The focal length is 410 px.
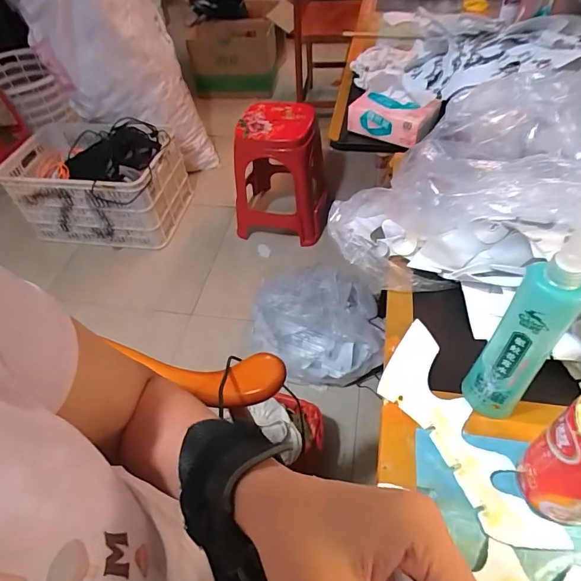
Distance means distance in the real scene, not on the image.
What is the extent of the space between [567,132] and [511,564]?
0.453 m

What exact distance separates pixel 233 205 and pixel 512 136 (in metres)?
1.356

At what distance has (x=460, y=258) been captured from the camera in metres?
0.522

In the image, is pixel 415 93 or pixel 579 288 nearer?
pixel 579 288

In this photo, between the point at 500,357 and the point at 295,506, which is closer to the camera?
the point at 295,506

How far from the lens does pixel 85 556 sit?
206mm

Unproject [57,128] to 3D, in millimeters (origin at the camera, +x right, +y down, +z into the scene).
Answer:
(-833, -578, 1478)

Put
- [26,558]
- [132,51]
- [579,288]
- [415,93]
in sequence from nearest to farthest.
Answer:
[26,558], [579,288], [415,93], [132,51]

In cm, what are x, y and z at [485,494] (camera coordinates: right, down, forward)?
(16.7, 17.5, 35.5)

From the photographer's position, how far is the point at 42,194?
1.343 meters

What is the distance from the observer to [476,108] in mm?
535

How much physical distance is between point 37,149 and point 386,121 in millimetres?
1313

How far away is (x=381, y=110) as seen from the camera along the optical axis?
0.697 meters

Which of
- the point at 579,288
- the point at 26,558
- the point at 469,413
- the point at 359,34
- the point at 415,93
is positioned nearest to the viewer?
the point at 26,558

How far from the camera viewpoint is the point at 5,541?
0.179 metres

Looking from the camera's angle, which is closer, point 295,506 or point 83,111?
point 295,506

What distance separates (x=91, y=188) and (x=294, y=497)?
1.354m

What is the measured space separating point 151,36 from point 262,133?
0.530 meters

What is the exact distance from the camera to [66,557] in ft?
0.652

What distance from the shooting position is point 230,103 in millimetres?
2090

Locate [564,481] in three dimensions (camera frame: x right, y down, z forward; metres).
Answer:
(0.199, 0.139, 0.301)

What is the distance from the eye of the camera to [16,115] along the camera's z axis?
1.686 m

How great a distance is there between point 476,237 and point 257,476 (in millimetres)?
422
